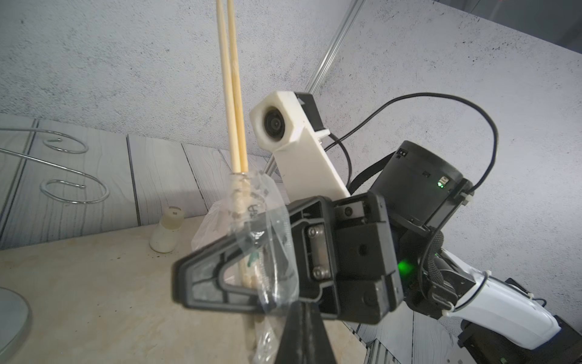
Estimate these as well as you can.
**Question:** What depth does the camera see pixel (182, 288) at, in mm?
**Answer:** I'd estimate 76 millimeters.

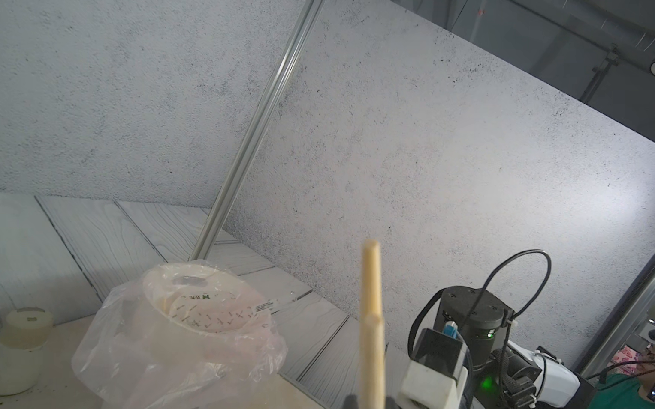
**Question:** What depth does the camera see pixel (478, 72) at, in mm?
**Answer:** I'd estimate 686 millimeters.

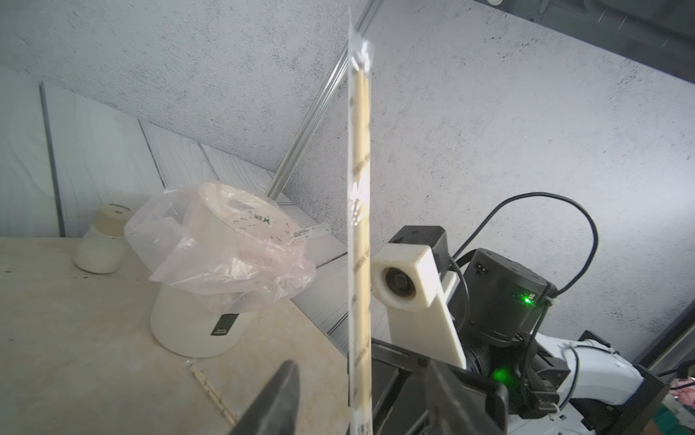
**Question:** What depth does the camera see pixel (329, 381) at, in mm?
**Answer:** I'd estimate 555 millimeters.

